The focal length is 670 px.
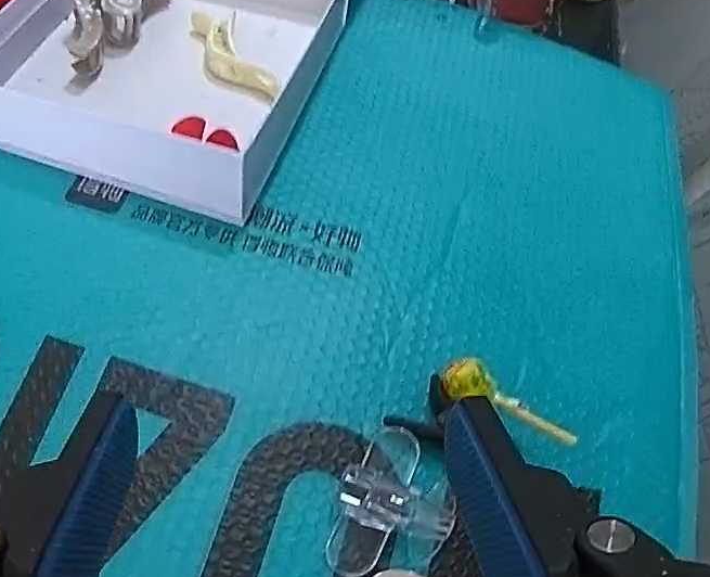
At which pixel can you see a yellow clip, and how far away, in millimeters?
(226,59), 448 millimeters

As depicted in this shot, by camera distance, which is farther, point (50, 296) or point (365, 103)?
point (365, 103)

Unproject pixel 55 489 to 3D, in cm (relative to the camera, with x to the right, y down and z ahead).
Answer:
(-4.3, 3.0, 8.7)

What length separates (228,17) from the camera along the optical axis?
1.649 feet

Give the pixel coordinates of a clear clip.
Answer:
(391, 497)

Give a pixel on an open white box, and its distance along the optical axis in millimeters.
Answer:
(115, 139), 366 millimeters

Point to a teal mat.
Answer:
(397, 204)

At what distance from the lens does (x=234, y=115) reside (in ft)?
1.456

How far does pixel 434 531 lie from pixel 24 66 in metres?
0.431

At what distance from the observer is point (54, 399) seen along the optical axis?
12.53 inches

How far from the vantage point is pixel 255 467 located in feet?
1.043

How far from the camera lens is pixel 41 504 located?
0.084 meters

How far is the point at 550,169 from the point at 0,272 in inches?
14.63

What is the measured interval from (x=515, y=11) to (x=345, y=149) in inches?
9.07

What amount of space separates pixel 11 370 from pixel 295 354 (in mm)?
155

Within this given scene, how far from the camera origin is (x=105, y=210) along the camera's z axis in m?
0.389

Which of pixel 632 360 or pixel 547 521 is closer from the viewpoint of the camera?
pixel 547 521

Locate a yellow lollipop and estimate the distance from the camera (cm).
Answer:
(467, 380), 33.6 cm

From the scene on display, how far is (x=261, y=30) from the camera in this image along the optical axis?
0.498 metres

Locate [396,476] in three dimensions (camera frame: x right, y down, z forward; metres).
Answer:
(0.022, 0.094, 0.324)

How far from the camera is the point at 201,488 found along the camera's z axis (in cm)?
30.8
